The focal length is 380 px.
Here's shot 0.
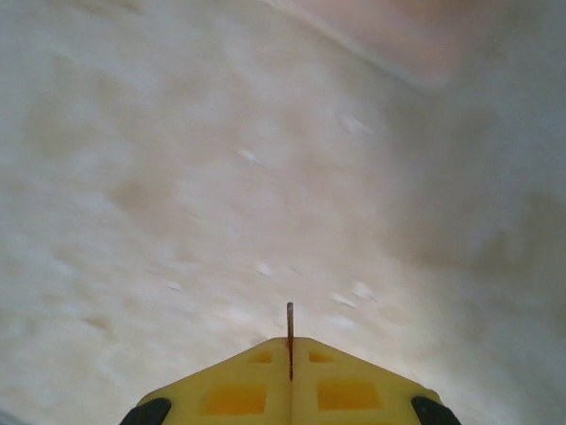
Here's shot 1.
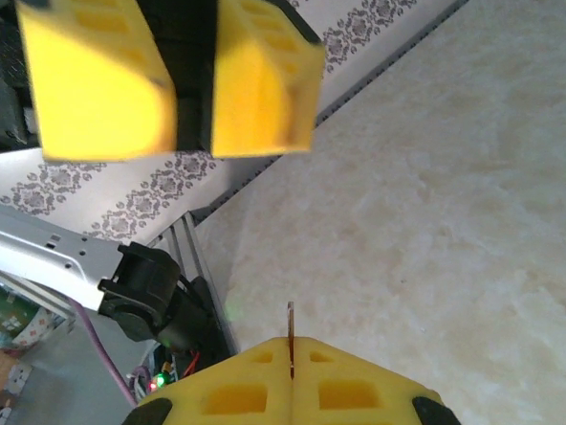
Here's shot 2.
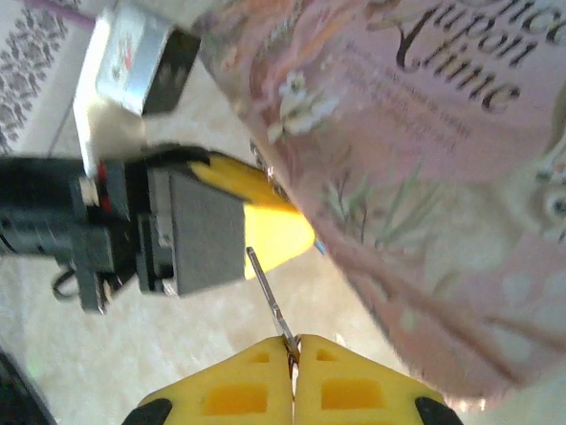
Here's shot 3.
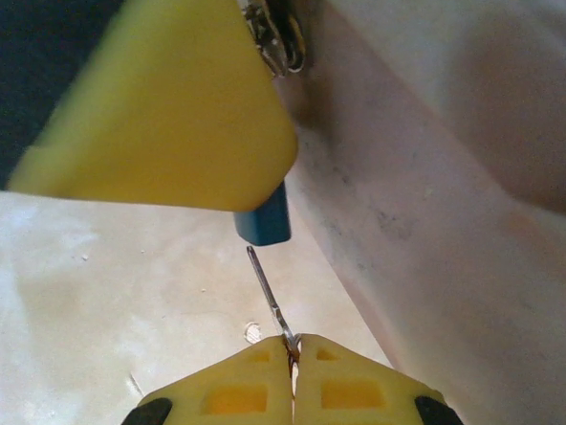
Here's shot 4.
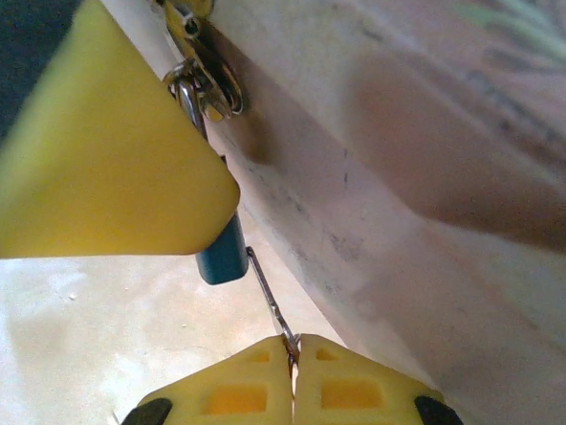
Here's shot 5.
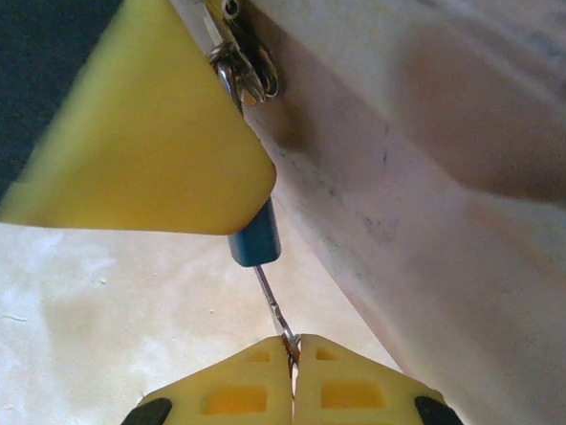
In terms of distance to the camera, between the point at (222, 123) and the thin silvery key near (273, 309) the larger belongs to the thin silvery key near (273, 309).
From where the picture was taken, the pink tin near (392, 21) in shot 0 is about 0.158 m away.
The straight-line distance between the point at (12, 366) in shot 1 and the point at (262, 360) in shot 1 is 0.749 m.
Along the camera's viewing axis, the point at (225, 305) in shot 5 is 0.141 m out.
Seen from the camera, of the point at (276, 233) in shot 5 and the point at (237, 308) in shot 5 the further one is the point at (237, 308) in shot 5.
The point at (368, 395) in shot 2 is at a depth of 0.070 m.
